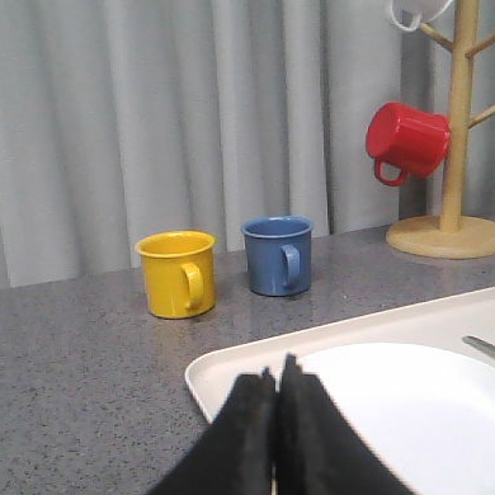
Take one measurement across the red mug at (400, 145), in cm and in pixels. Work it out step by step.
Real size ~ 9.2 cm
Edge pixels: (367, 136), (442, 158)
Size in pixels = sqrt((442 - 367)**2 + (158 - 136)**2) = 78 px
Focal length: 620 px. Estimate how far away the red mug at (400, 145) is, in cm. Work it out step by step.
Distance = focal length * real size / size in pixels = 620 * 9.2 / 78 = 73.1 cm
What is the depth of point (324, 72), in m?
0.798
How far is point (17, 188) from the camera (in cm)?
67.9
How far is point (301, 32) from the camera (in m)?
0.743
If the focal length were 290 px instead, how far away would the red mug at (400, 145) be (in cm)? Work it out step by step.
Distance = focal length * real size / size in pixels = 290 * 9.2 / 78 = 34.2 cm
